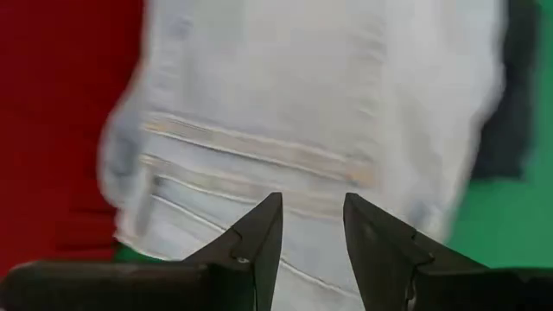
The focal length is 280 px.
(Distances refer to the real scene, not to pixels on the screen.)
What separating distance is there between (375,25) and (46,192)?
0.871 feet

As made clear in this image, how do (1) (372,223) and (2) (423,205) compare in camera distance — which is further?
(2) (423,205)

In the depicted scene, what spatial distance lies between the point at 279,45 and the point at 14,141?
0.190 meters

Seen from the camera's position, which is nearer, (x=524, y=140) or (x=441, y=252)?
(x=441, y=252)

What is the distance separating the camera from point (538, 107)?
0.172 metres

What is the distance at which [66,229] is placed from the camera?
0.771ft

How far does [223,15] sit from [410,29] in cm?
12.4

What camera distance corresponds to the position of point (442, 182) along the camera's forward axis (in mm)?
157

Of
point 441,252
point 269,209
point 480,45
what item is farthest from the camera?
point 480,45

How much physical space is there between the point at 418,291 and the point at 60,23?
264 mm

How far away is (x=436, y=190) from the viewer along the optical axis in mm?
158

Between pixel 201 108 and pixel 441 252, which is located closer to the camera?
pixel 441 252

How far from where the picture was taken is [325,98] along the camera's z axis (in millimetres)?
170

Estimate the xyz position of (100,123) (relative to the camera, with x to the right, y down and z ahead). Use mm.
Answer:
(-157, -30, 244)

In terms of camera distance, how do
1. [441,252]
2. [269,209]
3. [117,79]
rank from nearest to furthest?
[441,252]
[269,209]
[117,79]

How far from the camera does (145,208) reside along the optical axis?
0.656 feet

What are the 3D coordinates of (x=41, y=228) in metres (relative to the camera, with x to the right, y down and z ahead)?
(-0.185, 0.055, 0.215)

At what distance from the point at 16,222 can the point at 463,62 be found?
1.030ft

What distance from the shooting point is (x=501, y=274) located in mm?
36

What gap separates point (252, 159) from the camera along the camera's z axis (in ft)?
0.584

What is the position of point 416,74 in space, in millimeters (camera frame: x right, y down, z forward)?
(80, -48, 161)

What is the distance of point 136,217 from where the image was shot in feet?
0.647

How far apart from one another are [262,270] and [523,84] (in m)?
0.199
